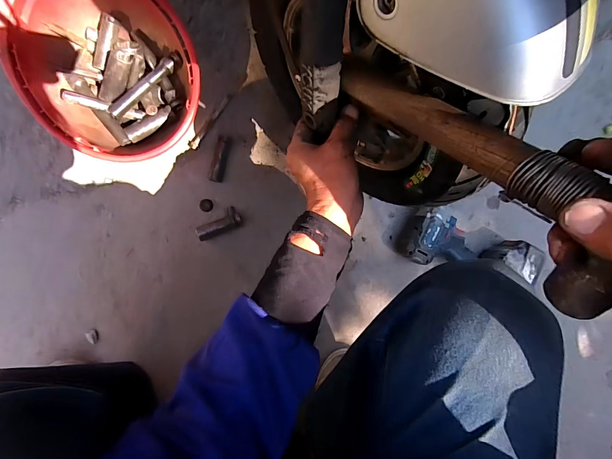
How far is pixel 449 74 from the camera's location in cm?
23.0

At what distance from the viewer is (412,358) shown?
28.0 cm

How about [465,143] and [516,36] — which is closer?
[516,36]

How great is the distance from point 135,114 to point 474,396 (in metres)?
0.56

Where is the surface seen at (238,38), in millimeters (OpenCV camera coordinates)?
(-120, -339, 577)

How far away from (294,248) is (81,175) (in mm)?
438

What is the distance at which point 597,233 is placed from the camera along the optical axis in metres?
0.17

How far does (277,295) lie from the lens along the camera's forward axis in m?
0.31

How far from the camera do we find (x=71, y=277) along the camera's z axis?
21.55 inches

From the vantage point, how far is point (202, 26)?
572mm

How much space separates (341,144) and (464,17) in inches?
5.94

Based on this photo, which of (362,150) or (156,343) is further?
(156,343)

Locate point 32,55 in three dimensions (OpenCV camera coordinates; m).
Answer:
(-0.363, -0.230, 0.431)

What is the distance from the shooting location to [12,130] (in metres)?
0.53

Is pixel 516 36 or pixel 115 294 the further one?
pixel 115 294

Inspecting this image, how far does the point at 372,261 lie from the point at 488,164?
16.00 inches

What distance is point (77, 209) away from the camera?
1.784 ft

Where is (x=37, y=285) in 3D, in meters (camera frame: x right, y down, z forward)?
(-0.445, 0.093, 0.539)

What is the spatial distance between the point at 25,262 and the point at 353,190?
0.56 metres

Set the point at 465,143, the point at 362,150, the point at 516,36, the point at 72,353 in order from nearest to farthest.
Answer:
the point at 516,36 < the point at 465,143 < the point at 362,150 < the point at 72,353

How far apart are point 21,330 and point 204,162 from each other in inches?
15.99

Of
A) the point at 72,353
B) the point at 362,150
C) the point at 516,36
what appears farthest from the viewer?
the point at 72,353

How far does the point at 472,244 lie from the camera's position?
0.65 m
